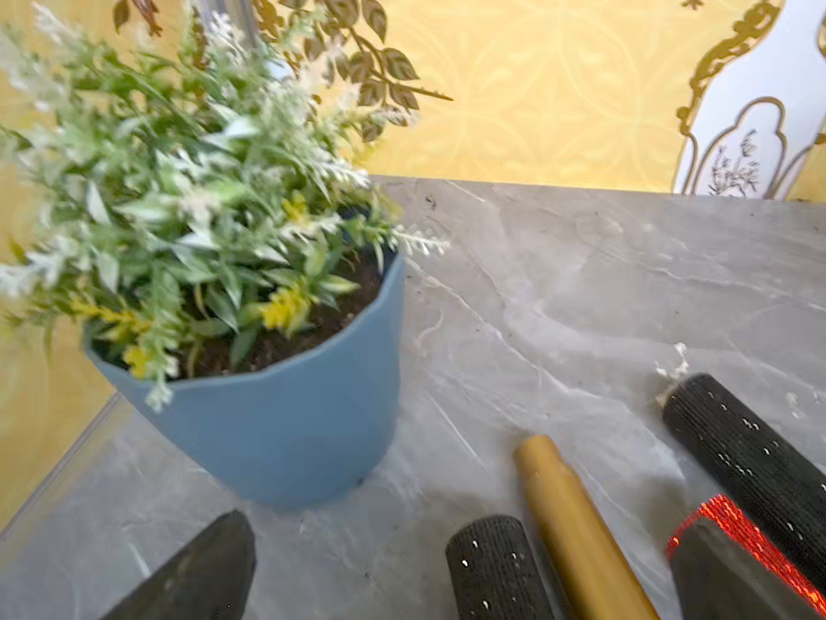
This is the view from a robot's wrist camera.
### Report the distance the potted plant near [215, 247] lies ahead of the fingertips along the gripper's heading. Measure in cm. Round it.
About 7 centimeters

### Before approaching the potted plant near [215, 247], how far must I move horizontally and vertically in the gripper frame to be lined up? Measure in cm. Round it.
Left: 8 centimeters, up: 4 centimeters

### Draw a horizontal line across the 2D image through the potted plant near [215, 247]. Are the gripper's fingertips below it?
Yes

